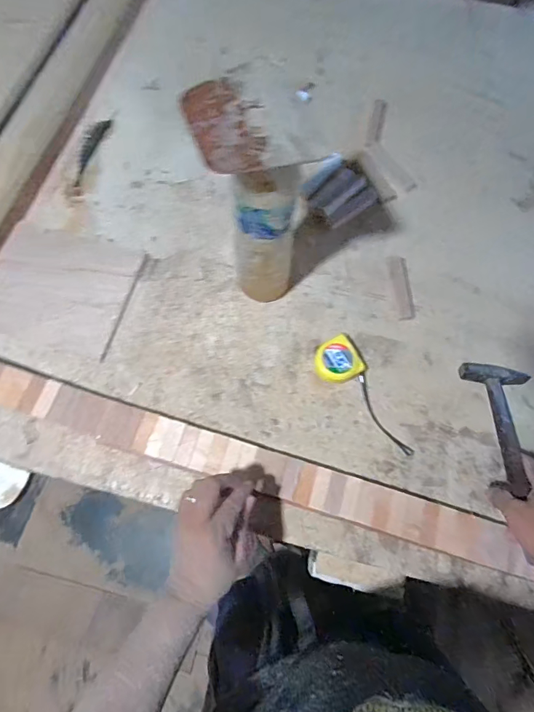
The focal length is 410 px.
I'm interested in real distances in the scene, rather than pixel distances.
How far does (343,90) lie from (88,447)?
0.833m

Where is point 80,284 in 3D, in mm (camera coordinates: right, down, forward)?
(-314, -120, 683)

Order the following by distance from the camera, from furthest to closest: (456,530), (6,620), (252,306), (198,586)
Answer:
1. (6,620)
2. (252,306)
3. (456,530)
4. (198,586)

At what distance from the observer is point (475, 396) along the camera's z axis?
0.622m

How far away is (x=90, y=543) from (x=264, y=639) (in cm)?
98.6

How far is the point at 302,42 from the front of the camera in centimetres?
88.5

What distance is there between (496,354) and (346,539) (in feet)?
1.252

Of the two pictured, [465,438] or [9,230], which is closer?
[465,438]

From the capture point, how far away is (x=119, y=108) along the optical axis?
31.54 inches

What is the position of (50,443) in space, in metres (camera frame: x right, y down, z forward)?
(-0.320, 0.129, 0.601)

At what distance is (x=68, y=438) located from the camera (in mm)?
603

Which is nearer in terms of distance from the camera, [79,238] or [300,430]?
[300,430]

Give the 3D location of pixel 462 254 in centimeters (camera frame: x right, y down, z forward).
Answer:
(34.0, -17.6, 70.7)

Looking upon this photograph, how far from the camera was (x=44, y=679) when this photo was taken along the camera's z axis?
3.868 ft

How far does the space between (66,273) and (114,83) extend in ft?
1.401

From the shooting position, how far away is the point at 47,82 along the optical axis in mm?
801

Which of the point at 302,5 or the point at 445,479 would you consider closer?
the point at 445,479

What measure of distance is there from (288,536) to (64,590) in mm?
1064

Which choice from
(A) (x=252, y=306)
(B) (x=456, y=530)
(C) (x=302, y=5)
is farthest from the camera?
(C) (x=302, y=5)

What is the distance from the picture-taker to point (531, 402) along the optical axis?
637 mm

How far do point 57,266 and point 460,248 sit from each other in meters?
0.695

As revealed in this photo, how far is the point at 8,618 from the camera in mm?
1249

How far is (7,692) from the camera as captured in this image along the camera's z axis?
117.7 cm
